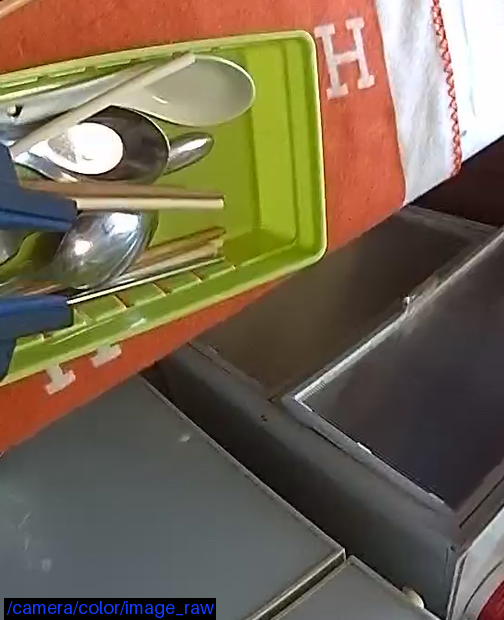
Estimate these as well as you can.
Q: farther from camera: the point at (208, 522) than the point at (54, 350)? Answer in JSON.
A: {"estimate": true}
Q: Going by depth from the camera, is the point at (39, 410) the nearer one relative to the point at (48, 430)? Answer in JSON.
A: {"estimate": true}
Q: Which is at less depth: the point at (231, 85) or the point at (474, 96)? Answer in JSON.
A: {"estimate": "point at (231, 85)"}
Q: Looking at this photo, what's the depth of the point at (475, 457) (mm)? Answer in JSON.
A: {"estimate_mm": 614}
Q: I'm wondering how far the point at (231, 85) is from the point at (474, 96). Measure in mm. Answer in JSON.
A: {"estimate_mm": 280}
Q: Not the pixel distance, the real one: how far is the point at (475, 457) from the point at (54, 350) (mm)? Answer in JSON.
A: {"estimate_mm": 541}
